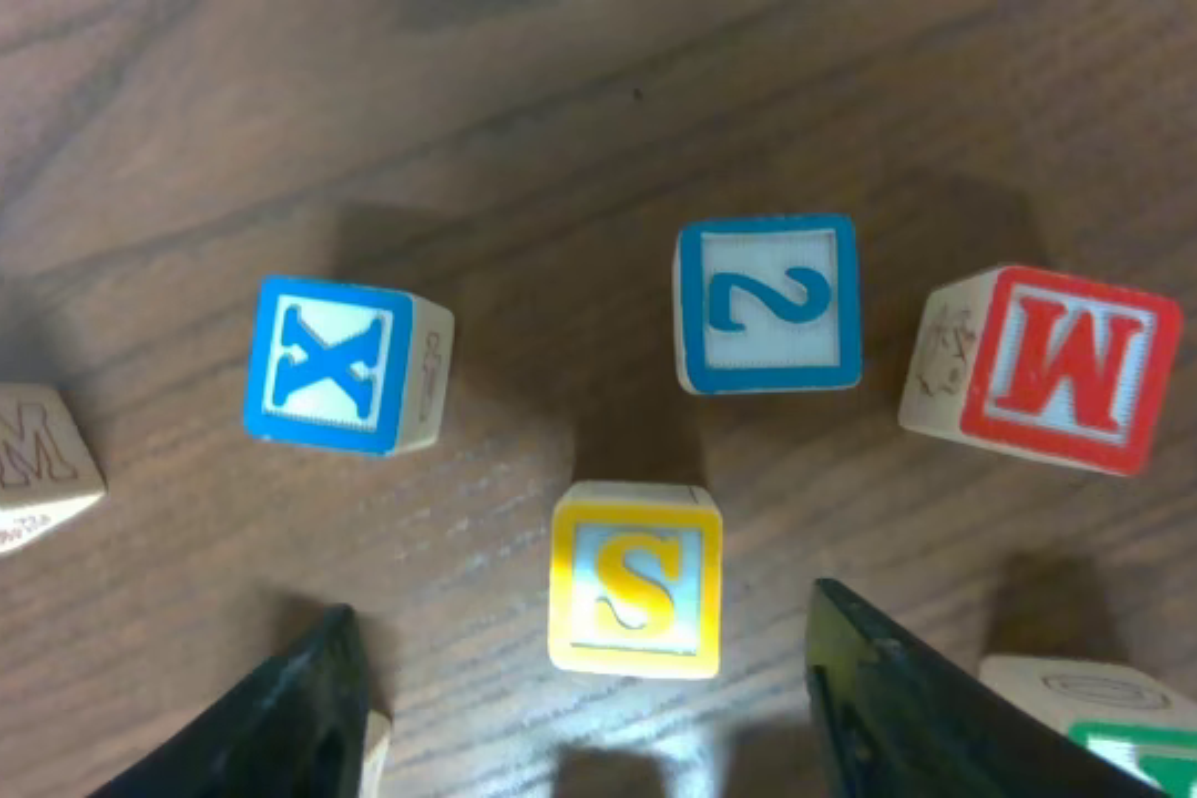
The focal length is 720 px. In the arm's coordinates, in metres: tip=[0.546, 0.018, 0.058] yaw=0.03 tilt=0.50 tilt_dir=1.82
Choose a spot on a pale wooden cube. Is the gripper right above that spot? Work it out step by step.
Pale wooden cube: pixel (1100, 701)
Spot straight below the gripper: (586, 604)
Error right in the image ≈ 0.090 m
Error up in the image ≈ -0.017 m
Image right, in the arm's axes = (cos(yaw), sin(yaw)) = (cos(0.03), sin(0.03)) = (1.000, 0.030)
Image up, in the arm's axes = (-sin(yaw), cos(yaw)) = (-0.030, 1.000)
Move = error right * image right + error up * image up = 0.090 * (1.000, 0.030) + (-0.017) * (-0.030, 1.000) = (0.091, -0.014) m
Goal = tip + move = (0.546, 0.018) + (0.091, -0.014) = (0.637, 0.004) m
Distance to move = sqrt(0.091^2 + (-0.014)^2) = 0.092 m
Lined up (within 0.02 m)? 0.092 >= 0.02, so no
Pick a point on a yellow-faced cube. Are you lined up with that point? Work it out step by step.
Yellow-faced cube: pixel (639, 533)
Spot straight below the gripper: (586, 604)
Error right in the image ≈ 0.009 m
Error up in the image ≈ 0.013 m
Image right, in the arm's axes = (cos(yaw), sin(yaw)) = (cos(0.03), sin(0.03)) = (1.000, 0.030)
Image up, in the arm's axes = (-sin(yaw), cos(yaw)) = (-0.030, 1.000)
Move = error right * image right + error up * image up = 0.009 * (1.000, 0.030) + 0.013 * (-0.030, 1.000) = (0.009, 0.013) m
Goal = tip + move = (0.546, 0.018) + (0.009, 0.013) = (0.555, 0.031) m
Distance to move = sqrt(0.009^2 + 0.013^2) = 0.016 m
Lined up (within 0.02 m)? 0.016 < 0.02, so yes
